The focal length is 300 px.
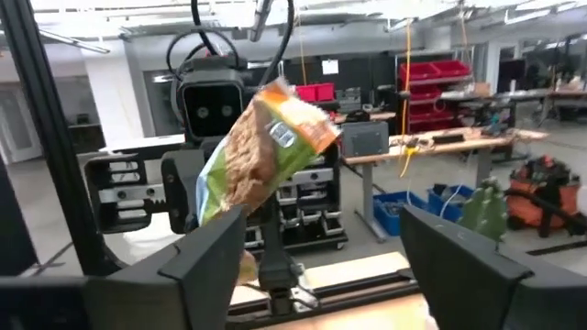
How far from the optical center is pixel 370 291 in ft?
2.447

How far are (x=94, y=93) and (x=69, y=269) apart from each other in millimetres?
3245

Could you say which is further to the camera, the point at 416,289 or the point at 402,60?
the point at 402,60

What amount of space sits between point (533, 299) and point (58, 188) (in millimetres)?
672

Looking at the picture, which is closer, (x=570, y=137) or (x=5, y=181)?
(x=5, y=181)

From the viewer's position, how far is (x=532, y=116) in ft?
17.580

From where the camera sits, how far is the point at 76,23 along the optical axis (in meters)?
4.475

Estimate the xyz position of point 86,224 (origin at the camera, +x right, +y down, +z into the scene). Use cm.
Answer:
(-39.3, 10.8, 55.6)

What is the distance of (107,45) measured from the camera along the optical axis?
15.153 feet

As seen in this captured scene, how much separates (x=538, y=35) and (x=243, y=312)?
6589mm

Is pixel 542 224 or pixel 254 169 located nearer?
pixel 254 169

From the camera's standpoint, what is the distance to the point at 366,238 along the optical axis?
102.79 inches

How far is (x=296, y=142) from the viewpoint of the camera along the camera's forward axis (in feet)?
0.414

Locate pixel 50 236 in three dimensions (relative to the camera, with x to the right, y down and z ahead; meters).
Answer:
(-2.599, 0.746, 3.136)

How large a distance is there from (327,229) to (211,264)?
8.077ft

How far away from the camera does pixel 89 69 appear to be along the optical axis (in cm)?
465.9

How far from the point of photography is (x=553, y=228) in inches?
94.93

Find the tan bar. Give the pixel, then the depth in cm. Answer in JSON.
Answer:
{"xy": [267, 148], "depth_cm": 12.8}
